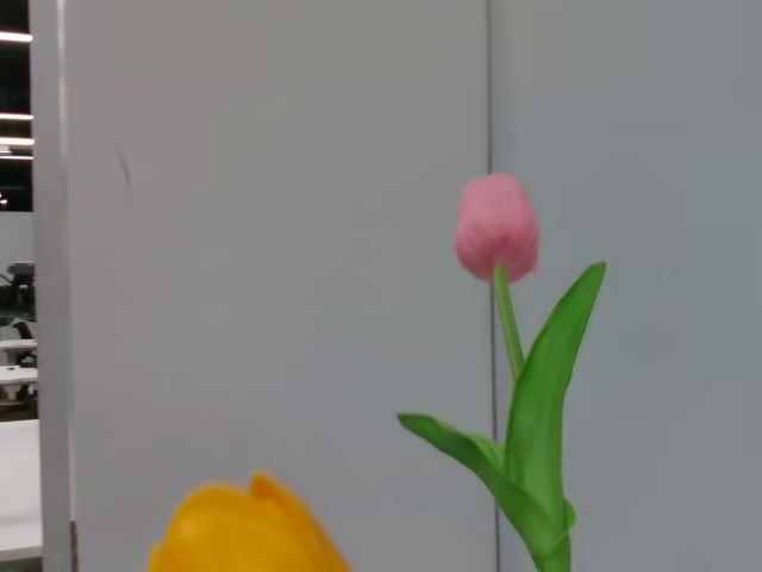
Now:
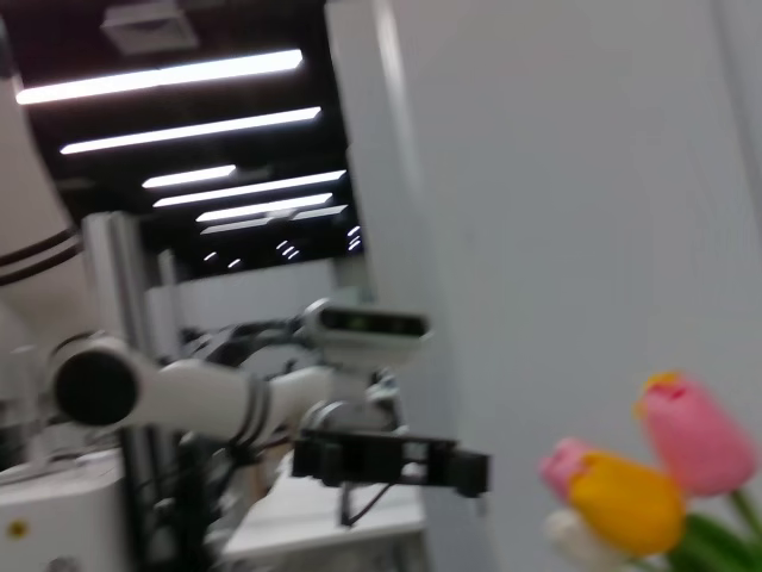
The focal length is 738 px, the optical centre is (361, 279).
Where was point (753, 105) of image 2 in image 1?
[498, 77]
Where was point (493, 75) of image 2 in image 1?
out of view
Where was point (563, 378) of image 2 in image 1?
[224, 383]
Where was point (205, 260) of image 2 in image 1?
out of view
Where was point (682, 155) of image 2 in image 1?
[412, 121]
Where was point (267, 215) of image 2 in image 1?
out of view
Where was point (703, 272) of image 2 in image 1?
[413, 268]
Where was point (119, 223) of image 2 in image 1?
out of view
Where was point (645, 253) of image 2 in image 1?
[352, 234]
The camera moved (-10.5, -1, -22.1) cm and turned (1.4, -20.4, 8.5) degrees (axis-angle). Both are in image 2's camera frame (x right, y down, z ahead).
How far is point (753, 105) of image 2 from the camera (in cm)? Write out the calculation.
Same point in image 1: (498, 77)
Lens distortion: small
With the camera's turn undone = (498, 77) rotated by (-1.4, 20.4, -8.5) degrees = (763, 29)
Shift in y = 29 - 105 = -76 px
Pixels from centre = 29 - 279 = -250 px
Depth = (focal length * move down - pixels from centre * move ahead) / shift = (738 * (-1) - (-250) * (-22.1)) / (-76) = (-738 - 5525) / (-76) = -6263 / (-76) = 82.4 cm
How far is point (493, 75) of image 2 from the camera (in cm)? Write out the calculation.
Same point in image 1: out of view, so can't triangulate
Depth by eye: about 85.3 cm
